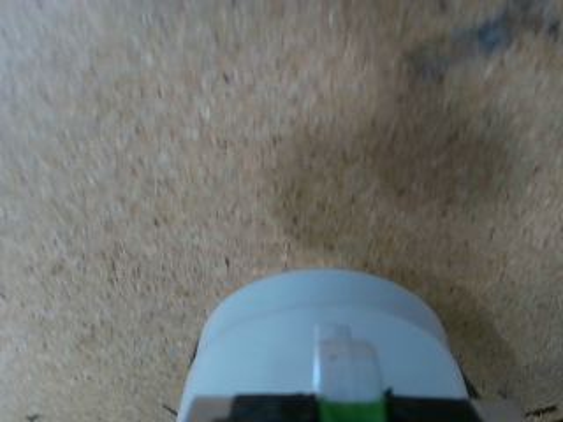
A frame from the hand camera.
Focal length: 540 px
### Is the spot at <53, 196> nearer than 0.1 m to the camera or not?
No

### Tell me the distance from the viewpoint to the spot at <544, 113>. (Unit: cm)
Around 17.8 cm

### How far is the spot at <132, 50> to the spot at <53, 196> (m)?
Around 0.066 m

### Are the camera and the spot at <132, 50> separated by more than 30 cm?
No

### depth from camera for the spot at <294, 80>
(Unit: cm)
Around 16.9 cm

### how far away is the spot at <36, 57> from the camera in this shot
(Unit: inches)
Around 6.4 in

